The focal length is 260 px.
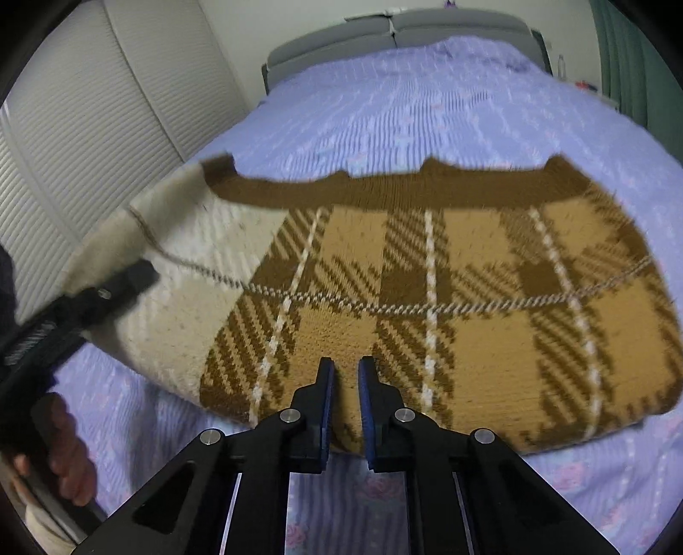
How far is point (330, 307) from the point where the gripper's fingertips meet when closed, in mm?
35

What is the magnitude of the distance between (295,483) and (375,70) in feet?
4.15

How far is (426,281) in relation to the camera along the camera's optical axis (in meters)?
0.14

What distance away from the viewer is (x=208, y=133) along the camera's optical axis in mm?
1430

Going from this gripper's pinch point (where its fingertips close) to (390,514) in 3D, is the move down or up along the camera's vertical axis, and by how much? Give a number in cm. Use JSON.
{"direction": "down", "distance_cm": 6.5}

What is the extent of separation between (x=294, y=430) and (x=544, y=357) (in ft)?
0.37

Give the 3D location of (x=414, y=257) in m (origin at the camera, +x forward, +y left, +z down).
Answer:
(0.156, -0.041, -0.021)

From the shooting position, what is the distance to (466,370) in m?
0.11

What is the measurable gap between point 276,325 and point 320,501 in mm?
100

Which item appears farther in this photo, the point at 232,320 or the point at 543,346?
the point at 232,320

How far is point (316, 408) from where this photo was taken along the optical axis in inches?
3.35

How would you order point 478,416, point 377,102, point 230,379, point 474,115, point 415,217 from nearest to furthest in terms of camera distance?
point 478,416 → point 230,379 → point 415,217 → point 474,115 → point 377,102

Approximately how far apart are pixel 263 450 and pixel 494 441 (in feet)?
0.22

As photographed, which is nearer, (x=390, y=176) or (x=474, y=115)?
(x=390, y=176)

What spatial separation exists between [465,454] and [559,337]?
0.277 ft

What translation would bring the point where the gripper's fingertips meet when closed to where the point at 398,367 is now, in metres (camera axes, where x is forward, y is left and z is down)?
(-0.013, -0.022, -0.002)

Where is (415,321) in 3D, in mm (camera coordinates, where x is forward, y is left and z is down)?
(129, -35, 14)

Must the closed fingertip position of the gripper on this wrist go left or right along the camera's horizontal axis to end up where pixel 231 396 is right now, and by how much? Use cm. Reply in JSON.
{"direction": "left", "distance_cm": 6.1}

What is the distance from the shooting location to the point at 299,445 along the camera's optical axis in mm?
69

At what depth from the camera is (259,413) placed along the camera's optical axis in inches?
4.51

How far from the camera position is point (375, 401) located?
0.09m

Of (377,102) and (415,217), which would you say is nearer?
(415,217)

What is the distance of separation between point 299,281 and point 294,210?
8.1cm

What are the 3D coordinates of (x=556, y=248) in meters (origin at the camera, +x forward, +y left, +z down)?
(0.129, -0.135, -0.028)

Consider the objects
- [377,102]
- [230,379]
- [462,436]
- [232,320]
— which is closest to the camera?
[462,436]

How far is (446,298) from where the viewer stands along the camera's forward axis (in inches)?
5.24

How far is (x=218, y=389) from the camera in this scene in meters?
0.12
